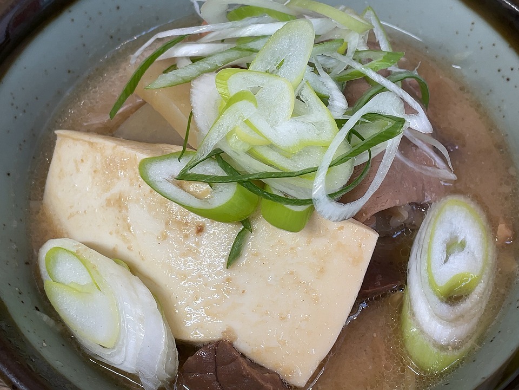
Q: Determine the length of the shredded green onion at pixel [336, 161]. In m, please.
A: 0.043 m
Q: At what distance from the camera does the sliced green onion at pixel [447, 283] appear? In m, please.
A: 0.128 m
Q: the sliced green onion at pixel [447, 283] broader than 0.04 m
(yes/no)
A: no
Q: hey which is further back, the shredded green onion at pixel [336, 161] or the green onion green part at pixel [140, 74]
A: the green onion green part
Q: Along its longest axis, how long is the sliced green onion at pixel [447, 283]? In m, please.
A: 0.038 m
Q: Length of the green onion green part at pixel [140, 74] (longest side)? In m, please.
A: 0.024 m
